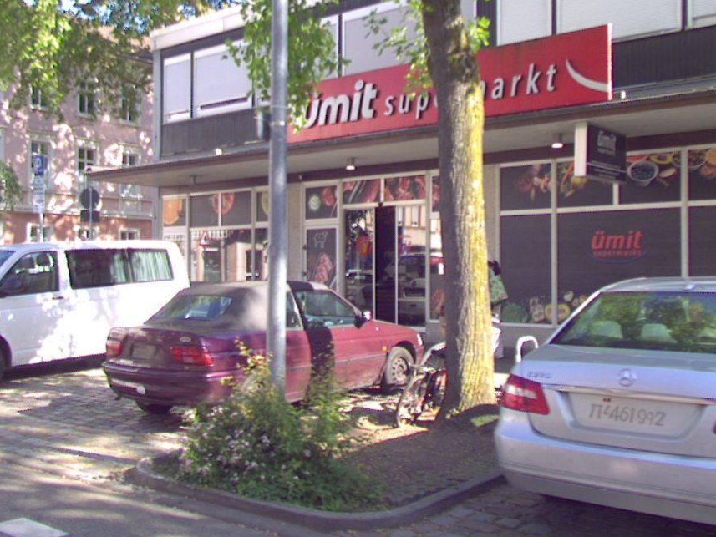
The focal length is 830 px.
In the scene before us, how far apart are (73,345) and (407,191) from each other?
6966 millimetres

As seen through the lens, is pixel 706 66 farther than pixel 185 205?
No

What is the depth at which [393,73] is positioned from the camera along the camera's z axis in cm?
1347

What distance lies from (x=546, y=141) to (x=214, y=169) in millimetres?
7118

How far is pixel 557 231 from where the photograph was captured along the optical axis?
1410 cm

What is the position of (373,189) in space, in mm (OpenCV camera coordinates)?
(284, -1507, 16427)

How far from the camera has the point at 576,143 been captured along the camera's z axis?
12010 mm

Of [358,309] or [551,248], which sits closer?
[358,309]

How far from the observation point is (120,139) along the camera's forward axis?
134 ft

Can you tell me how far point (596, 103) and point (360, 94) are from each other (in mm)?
3951

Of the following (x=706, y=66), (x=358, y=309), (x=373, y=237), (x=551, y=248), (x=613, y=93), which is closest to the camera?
(x=358, y=309)

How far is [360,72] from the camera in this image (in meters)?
13.9

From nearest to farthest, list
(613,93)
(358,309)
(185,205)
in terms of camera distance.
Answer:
(358,309)
(613,93)
(185,205)

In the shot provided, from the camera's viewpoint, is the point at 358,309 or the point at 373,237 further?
the point at 373,237

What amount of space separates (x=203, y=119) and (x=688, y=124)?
10.9 m

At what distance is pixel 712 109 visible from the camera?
11.8 m

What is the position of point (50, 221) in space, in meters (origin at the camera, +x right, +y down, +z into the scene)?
(-14.19, -2.10, 37.58)

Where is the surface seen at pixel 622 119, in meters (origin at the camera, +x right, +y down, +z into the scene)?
(3.85, -2.13, 12.46)

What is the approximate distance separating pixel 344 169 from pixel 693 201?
6702mm

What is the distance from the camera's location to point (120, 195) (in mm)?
40518

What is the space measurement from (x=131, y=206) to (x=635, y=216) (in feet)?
105

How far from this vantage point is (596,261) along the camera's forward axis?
13.7 metres

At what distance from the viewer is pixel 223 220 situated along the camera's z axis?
19023 mm
